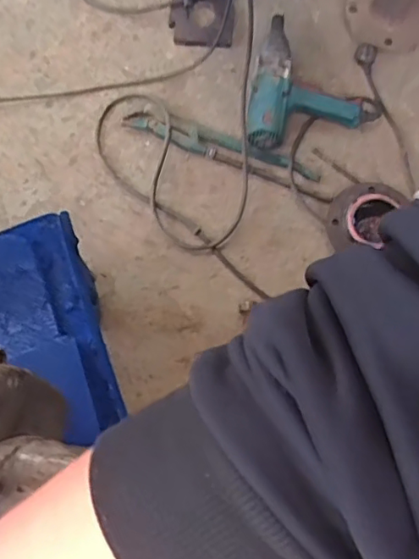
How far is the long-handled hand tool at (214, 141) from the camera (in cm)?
102.0
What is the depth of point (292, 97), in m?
0.971
